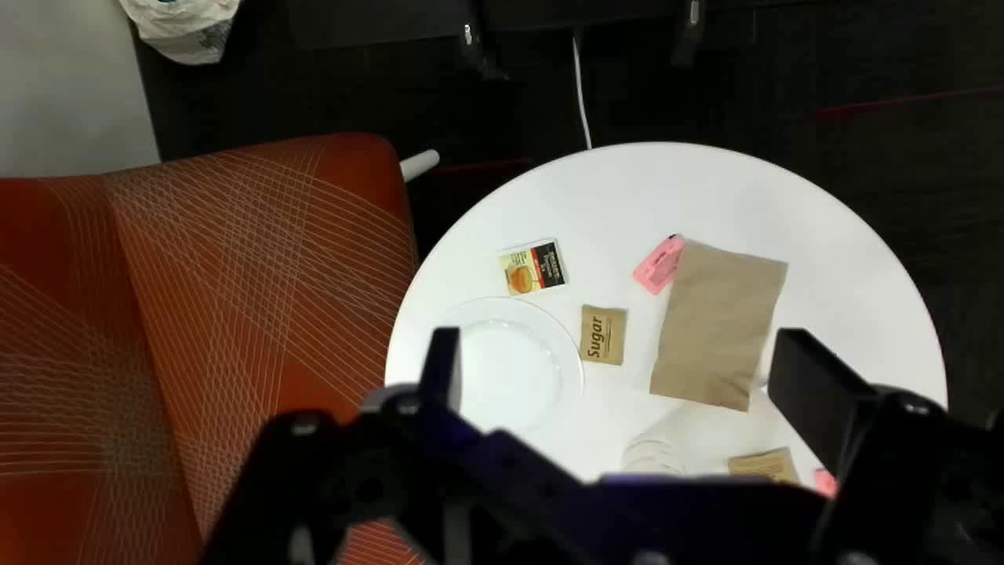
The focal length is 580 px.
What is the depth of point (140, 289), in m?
1.021
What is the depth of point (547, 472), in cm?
8.9
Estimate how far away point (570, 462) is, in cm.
67.2
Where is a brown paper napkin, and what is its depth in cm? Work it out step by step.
Pixel: (726, 285)
Edges: (699, 401), (735, 253)
Size in the image = √((735 − 699)² + (401 − 253)²) = 152 px
Physical size ≈ 16.4 cm
Distance from the camera = focal length × physical size ÷ size in the image = 580 × 16.4 ÷ 152 = 62.6 cm
